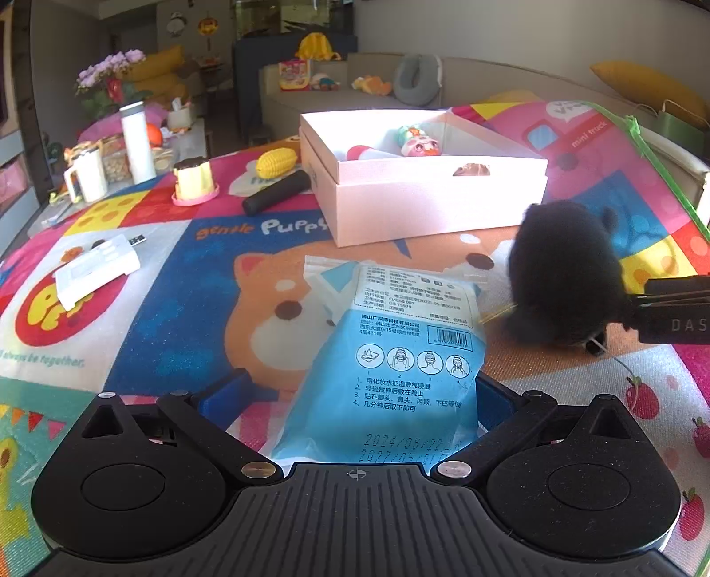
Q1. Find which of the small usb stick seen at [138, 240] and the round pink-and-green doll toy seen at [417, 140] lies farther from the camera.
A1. The round pink-and-green doll toy.

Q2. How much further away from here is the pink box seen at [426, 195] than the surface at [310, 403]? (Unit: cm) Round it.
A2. ~14cm.

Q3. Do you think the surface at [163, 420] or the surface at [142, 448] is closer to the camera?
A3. The surface at [142, 448].

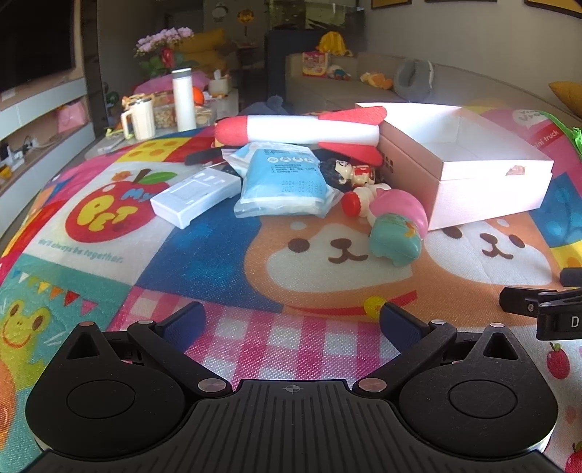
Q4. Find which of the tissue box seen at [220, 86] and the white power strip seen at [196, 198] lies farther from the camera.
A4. The tissue box.

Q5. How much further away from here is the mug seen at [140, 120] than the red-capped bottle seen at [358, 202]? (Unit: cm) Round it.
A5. ~53cm.

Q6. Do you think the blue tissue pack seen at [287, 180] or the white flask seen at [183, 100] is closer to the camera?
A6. The blue tissue pack.

